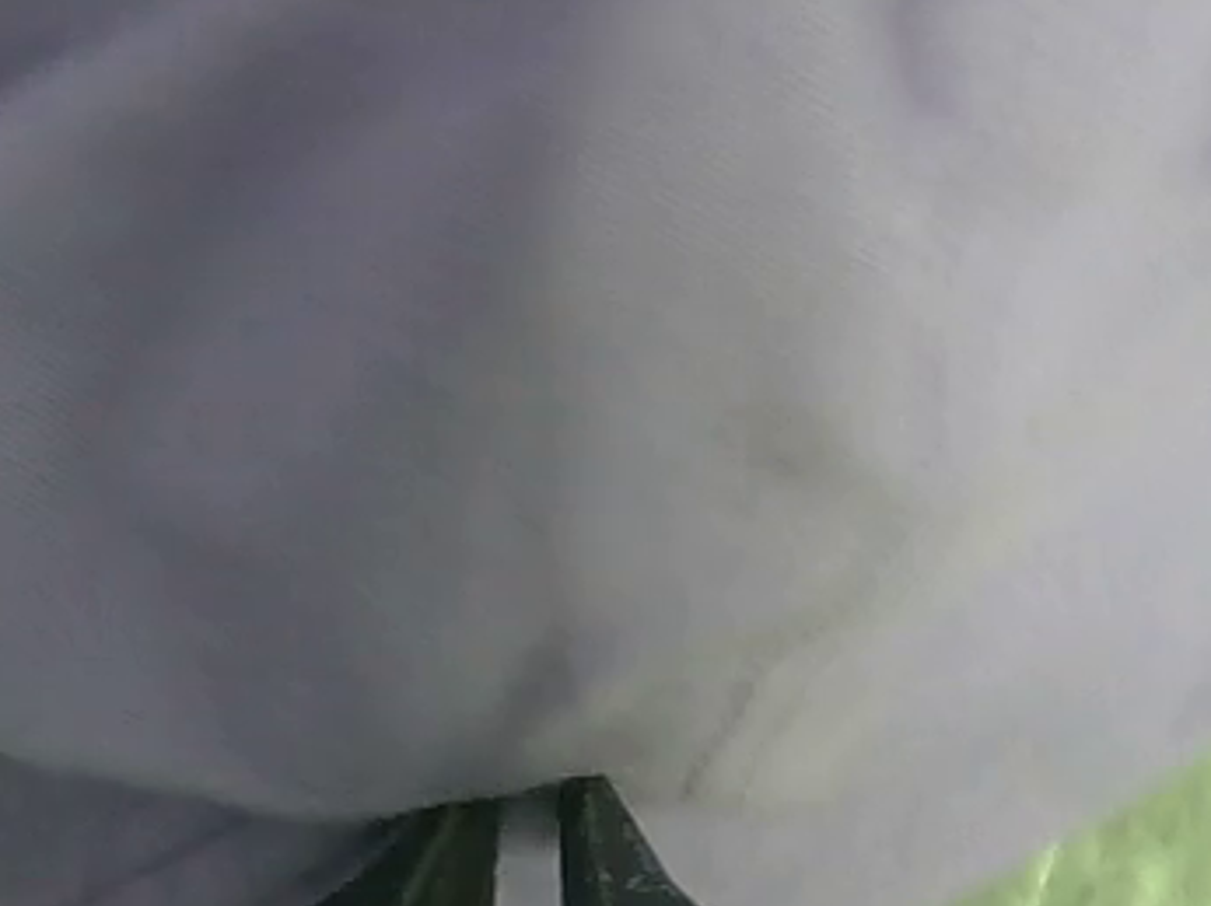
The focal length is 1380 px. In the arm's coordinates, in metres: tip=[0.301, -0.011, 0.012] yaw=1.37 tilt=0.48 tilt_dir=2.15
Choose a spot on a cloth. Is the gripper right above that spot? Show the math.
Cloth: pixel (183, 330)
Going straight down, the gripper lands at: (518, 797)
Gap right in the picture: about -0.028 m
Gap up in the picture: about 0.057 m
Picture right, in the arm's axes = (cos(yaw), sin(yaw)) = (cos(1.37), sin(1.37)) = (0.199, 0.980)
Picture up, in the arm's axes = (-sin(yaw), cos(yaw)) = (-0.980, 0.199)
Move = gap right * picture right + gap up * picture up = -0.028 * (0.199, 0.980) + 0.057 * (-0.980, 0.199) = (-0.061, -0.016) m
Goal = tip + move = (0.301, -0.011) + (-0.061, -0.016) = (0.240, -0.027) m
Distance to move = sqrt((-0.061)^2 + (-0.016)^2) = 0.063 m
Lined up (within 0.02 m)? 0.063 >= 0.02, so no
